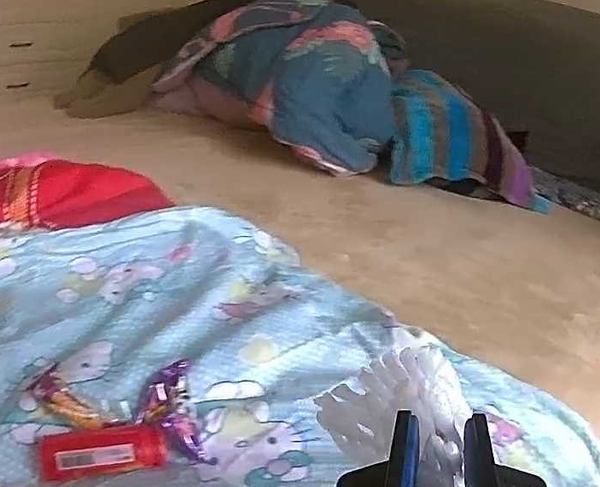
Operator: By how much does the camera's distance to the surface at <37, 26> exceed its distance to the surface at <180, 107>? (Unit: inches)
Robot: 27.4
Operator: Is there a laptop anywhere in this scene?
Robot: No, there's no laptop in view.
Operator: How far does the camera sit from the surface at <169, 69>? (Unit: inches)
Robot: 59.0
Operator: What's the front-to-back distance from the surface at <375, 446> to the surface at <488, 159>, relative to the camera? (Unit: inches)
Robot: 39.7
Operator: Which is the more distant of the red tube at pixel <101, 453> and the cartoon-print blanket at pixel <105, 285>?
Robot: cartoon-print blanket
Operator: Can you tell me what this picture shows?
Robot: A dark-tipped gripper is near a crumpled white item on a light blue cartoon-print cloth, with shiny wrappers and a red cylindrical item nearby and heaped colourful fabrics in the background.
